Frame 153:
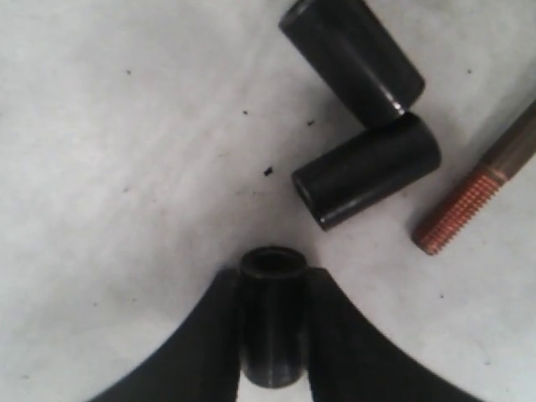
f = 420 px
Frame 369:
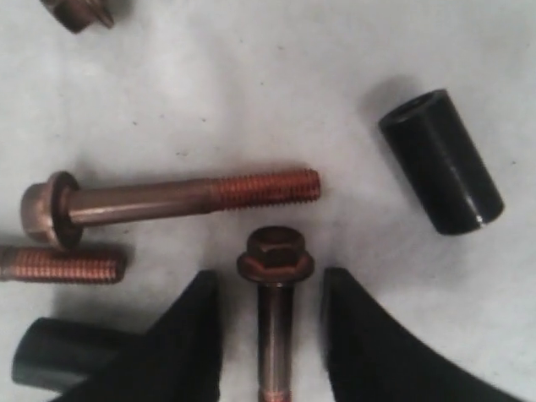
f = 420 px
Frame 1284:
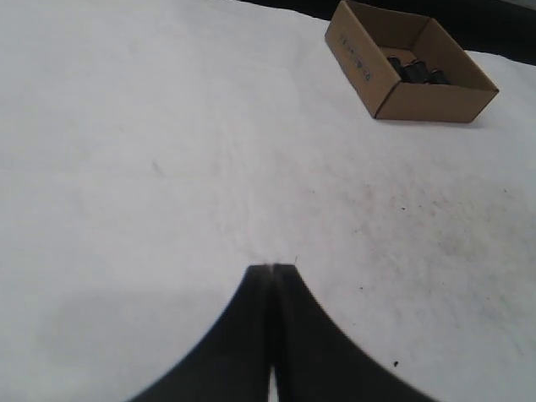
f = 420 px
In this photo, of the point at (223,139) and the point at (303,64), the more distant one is the point at (303,64).
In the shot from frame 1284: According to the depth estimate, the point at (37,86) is 320 millimetres from the camera.
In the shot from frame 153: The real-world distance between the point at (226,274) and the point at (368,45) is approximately 67 millimetres.
